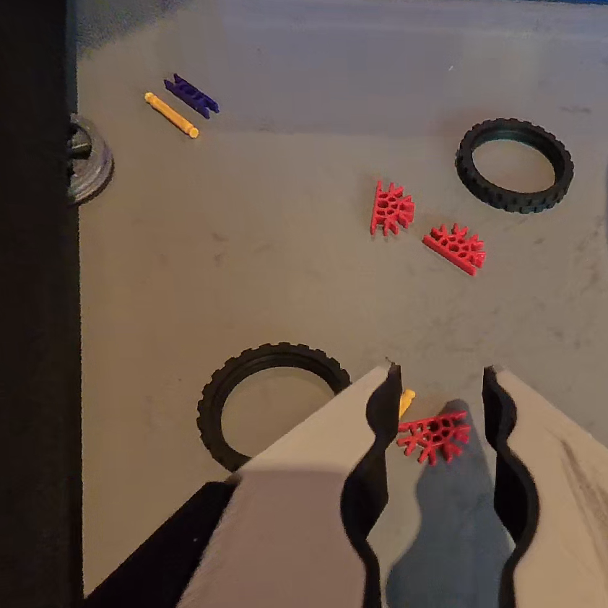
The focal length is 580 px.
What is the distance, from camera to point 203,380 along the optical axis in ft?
0.622

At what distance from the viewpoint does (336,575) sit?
74mm

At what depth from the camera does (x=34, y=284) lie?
0.634 feet

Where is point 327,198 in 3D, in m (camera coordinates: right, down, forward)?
(0.012, -0.035, 0.231)

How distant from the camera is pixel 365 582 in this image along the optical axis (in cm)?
7.2

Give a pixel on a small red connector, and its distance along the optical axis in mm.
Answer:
(434, 434), 168 mm

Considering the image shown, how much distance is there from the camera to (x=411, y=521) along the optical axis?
0.155 m

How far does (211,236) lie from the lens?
0.733 ft

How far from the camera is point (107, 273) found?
0.216 m

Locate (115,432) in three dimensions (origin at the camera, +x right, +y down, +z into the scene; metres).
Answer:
(-0.051, 0.040, 0.182)

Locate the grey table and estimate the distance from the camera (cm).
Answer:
[505, 78], 26.7 cm

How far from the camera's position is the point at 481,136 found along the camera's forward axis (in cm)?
24.0
